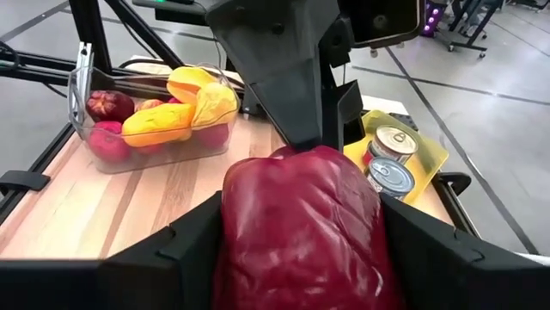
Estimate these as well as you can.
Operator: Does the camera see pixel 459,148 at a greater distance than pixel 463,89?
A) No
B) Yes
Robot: A)
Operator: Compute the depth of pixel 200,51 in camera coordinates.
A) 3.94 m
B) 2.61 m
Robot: B)
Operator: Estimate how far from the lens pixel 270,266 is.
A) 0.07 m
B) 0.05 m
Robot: A)
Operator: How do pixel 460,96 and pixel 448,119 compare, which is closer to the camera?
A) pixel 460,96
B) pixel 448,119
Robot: B)
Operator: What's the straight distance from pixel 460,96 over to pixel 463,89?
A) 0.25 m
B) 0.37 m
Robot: A)
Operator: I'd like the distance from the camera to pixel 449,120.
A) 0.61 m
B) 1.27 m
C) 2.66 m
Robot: C)
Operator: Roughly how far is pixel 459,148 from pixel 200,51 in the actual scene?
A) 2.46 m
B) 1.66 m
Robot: A)
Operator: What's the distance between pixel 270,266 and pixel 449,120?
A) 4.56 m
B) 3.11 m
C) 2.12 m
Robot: B)
